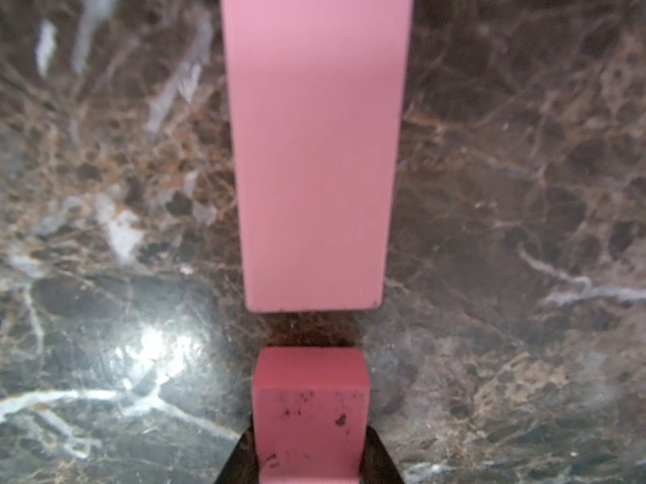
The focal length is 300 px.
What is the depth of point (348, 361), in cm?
7.9
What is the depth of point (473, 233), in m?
0.08
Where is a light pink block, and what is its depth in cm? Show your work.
Location: (310, 401)
Edges: (254, 437), (364, 437)
Size in pixels = 364 − 254 = 110 px
True size ≈ 2.9 cm
Depth = focal length × true size / size in pixels = 300 × 2.9 / 110 = 7.9 cm
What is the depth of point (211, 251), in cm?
7.4
